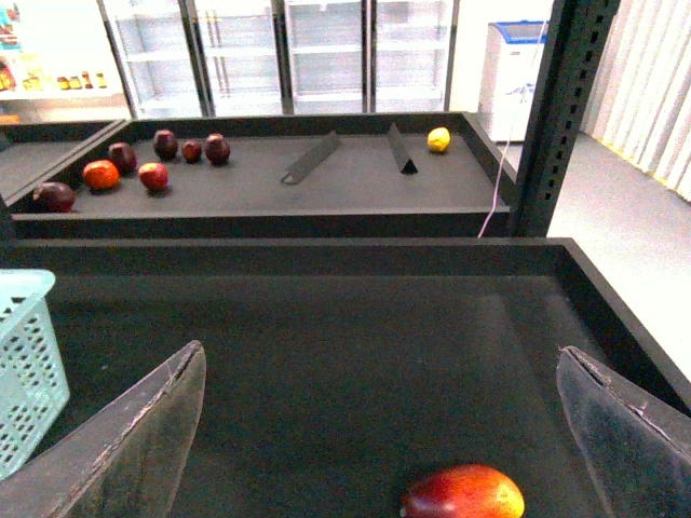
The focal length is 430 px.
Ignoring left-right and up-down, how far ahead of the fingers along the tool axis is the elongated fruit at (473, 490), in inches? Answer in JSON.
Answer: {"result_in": 6.9}
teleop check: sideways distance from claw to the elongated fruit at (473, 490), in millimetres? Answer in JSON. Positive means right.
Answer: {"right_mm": 116}
